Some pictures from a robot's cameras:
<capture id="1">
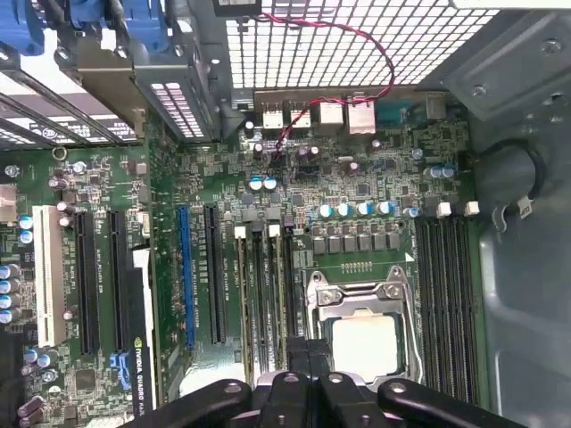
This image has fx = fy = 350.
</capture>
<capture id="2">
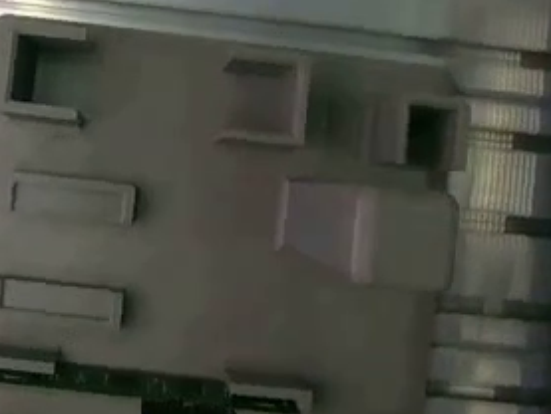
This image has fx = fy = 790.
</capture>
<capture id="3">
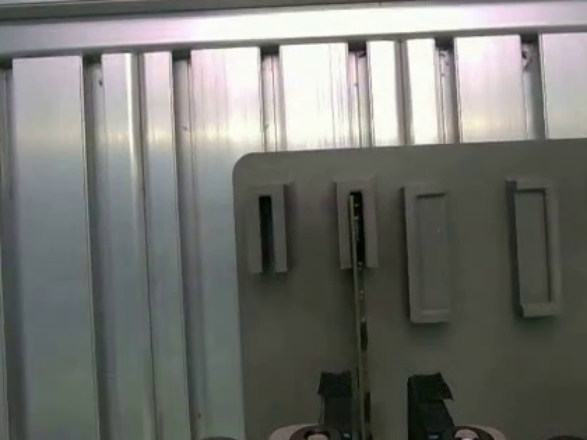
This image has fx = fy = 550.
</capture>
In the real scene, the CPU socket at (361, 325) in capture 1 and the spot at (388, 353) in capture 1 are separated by 2.6 centimetres, point to point.
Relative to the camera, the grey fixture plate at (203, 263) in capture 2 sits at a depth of 36.0 centimetres.
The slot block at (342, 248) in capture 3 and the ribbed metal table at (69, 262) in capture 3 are 12.4 centimetres apart.
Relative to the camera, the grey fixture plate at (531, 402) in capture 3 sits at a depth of 23.8 centimetres.
